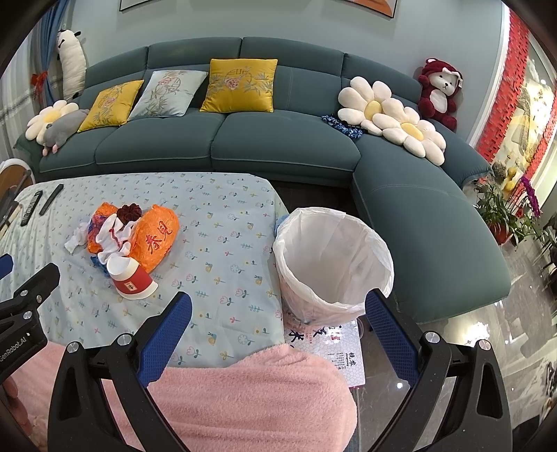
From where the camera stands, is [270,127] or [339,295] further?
[270,127]

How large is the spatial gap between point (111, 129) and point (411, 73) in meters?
2.26

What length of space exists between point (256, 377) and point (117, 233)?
1.165 ft

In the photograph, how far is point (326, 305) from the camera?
335mm

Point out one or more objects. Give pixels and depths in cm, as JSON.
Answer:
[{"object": "white bag", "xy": [332, 264], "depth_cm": 57.5}, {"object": "tipped red-and-white paper cup", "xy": [132, 278], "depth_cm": 28.1}]

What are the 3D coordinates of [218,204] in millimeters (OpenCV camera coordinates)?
(-148, -71, 503)

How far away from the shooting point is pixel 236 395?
0.23 meters

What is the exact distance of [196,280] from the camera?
36.6 centimetres

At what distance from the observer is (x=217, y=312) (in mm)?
333

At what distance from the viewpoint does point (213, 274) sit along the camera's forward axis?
0.38 metres

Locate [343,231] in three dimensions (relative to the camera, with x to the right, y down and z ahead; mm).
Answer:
(157, -7, 518)

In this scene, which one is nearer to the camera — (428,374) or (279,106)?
(428,374)

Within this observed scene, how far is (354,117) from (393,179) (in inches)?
24.87

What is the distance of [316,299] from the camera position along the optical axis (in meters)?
0.34

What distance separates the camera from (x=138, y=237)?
0.33 m

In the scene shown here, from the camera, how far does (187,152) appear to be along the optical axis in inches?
34.07

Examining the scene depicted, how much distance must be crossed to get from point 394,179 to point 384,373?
28.73 inches

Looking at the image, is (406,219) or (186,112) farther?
(186,112)
